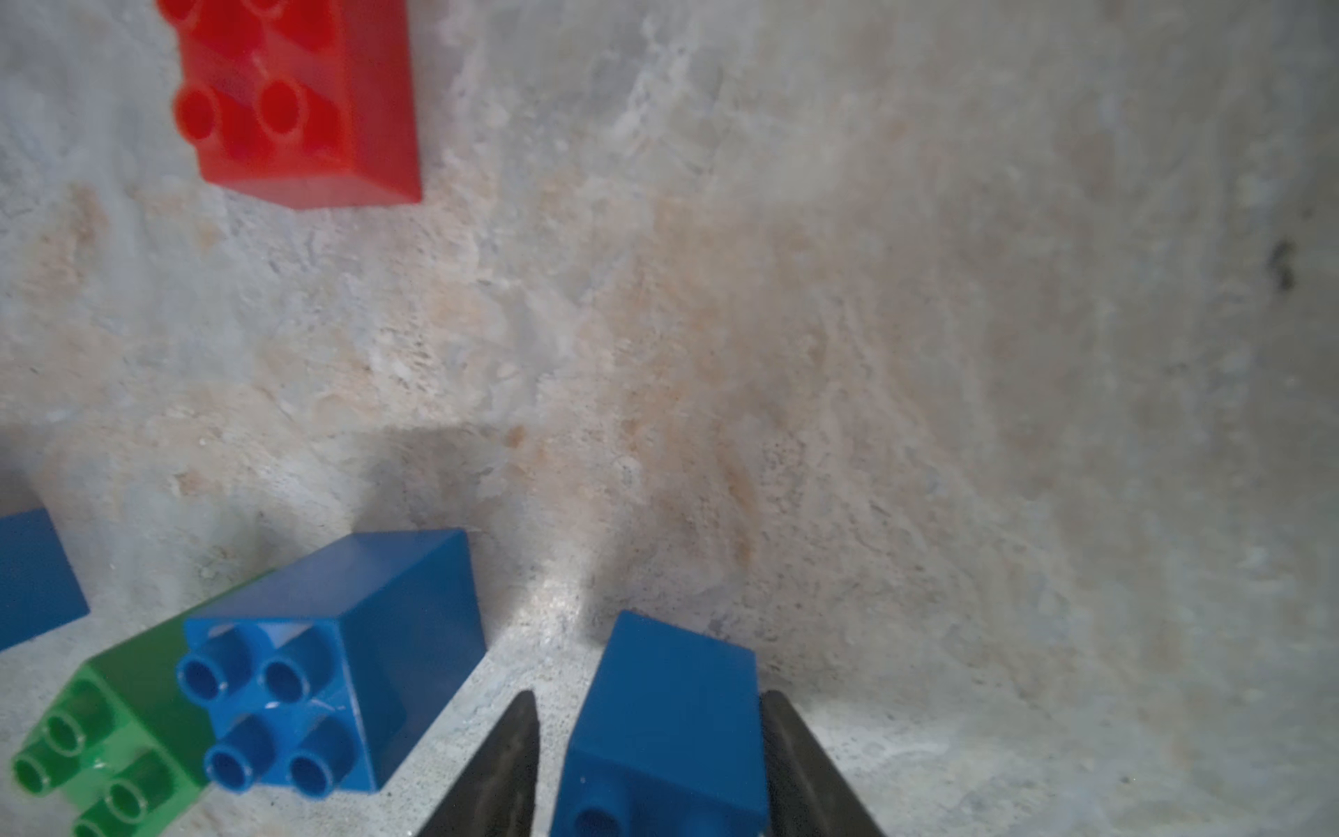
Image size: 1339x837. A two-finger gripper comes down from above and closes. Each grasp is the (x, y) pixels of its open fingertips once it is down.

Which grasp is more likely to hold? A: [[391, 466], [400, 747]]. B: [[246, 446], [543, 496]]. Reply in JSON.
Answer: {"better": "A", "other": "slips"}

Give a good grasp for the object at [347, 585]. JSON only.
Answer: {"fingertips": [[375, 441], [411, 767]]}

